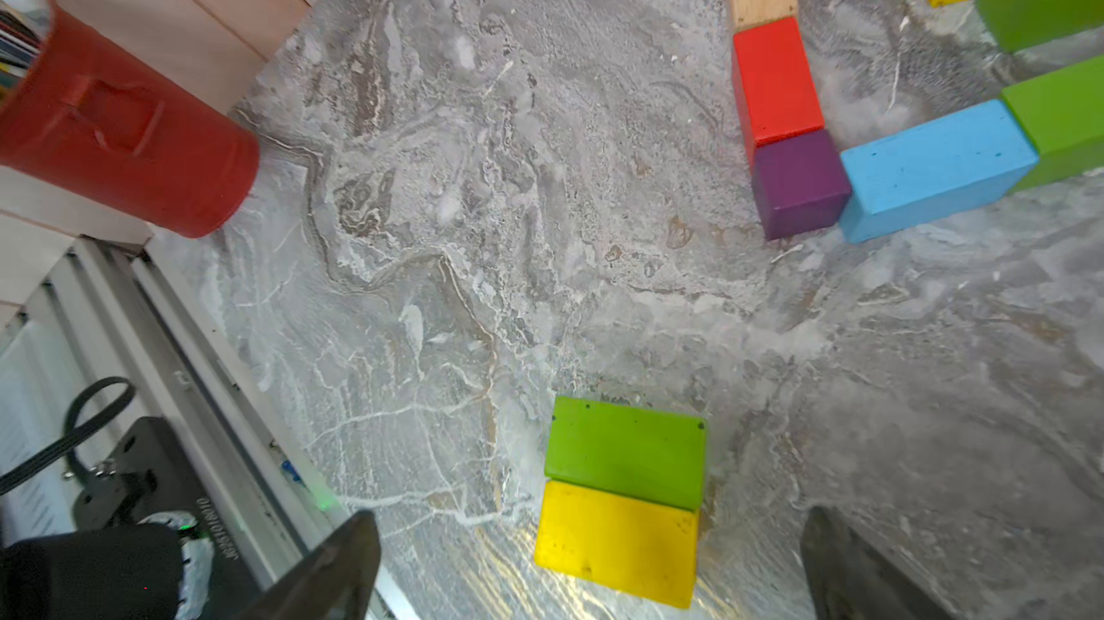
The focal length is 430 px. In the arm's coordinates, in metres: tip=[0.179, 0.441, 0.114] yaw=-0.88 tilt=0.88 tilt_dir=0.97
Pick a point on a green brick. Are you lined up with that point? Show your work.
Green brick: pixel (616, 448)
Spot straight below the gripper: (653, 510)
Error right in the picture: about -0.012 m
Error up in the picture: about 0.019 m
Picture right, in the arm's axes = (cos(yaw), sin(yaw)) = (cos(-0.88), sin(-0.88)) = (0.637, -0.771)
Picture up, in the arm's axes = (-sin(yaw), cos(yaw)) = (0.771, 0.637)
Move = error right * picture right + error up * picture up = -0.012 * (0.637, -0.771) + 0.019 * (0.771, 0.637) = (0.007, 0.021) m
Goal = tip + move = (0.179, 0.441) + (0.007, 0.021) = (0.186, 0.462) m
Length of the move = sqrt(0.007^2 + 0.021^2) = 0.022 m
Lined up (within 0.02 m)? 0.022 >= 0.02, so no
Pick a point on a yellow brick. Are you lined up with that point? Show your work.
Yellow brick: pixel (620, 542)
Spot straight below the gripper: (653, 510)
Error right in the picture: about -0.013 m
Error up in the picture: about -0.010 m
Picture right, in the arm's axes = (cos(yaw), sin(yaw)) = (cos(-0.88), sin(-0.88)) = (0.637, -0.771)
Picture up, in the arm's axes = (-sin(yaw), cos(yaw)) = (0.771, 0.637)
Move = error right * picture right + error up * picture up = -0.013 * (0.637, -0.771) + (-0.010) * (0.771, 0.637) = (-0.016, 0.004) m
Goal = tip + move = (0.179, 0.441) + (-0.016, 0.004) = (0.163, 0.445) m
Length of the move = sqrt((-0.016)^2 + 0.004^2) = 0.016 m
Lined up (within 0.02 m)? 0.016 < 0.02, so yes
